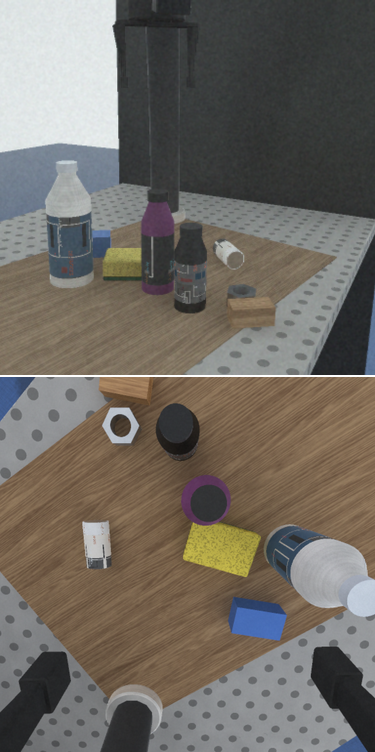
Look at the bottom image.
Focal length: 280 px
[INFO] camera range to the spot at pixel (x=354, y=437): 35.3 centimetres
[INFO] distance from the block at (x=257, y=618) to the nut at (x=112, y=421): 30.9 centimetres
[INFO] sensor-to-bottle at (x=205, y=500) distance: 23.0 centimetres
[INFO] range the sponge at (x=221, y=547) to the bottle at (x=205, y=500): 13.5 centimetres
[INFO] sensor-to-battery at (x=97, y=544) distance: 36.0 centimetres
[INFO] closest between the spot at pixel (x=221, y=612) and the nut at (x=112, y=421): the nut at (x=112, y=421)
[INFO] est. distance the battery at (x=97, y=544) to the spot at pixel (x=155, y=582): 9.8 centimetres
